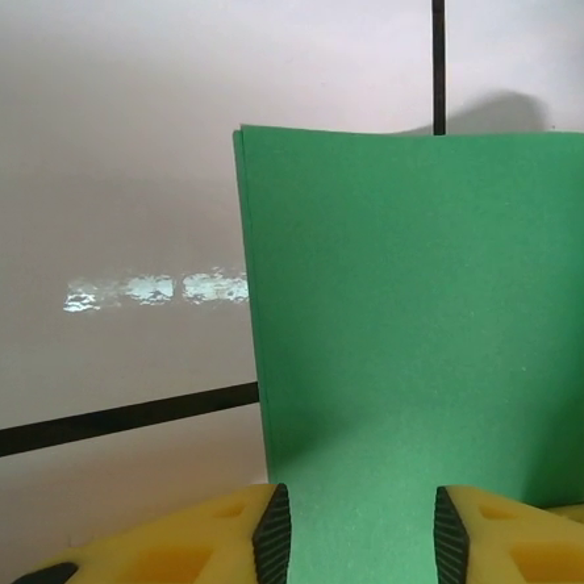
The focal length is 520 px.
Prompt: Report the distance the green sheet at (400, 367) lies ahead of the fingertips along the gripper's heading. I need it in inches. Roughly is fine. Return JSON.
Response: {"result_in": 1}

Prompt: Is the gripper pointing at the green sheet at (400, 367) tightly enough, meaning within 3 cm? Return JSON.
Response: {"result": true}

